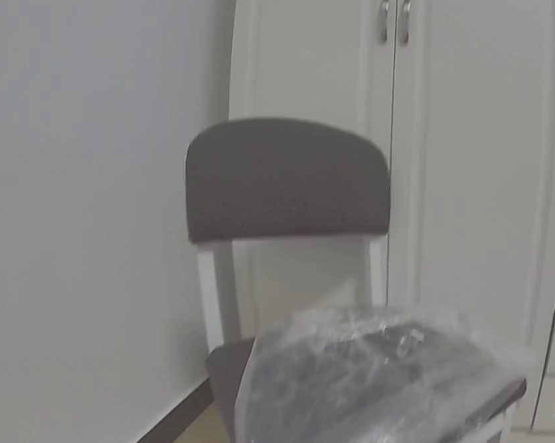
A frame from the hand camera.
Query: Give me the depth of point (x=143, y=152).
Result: Its depth is about 92.8 cm.
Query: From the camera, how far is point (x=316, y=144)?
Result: I'd estimate 63.2 cm.
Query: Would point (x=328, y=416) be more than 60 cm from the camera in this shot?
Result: Nope.
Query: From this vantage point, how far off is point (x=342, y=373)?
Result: About 39.0 cm from the camera.
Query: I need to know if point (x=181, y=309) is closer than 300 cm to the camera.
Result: Yep.
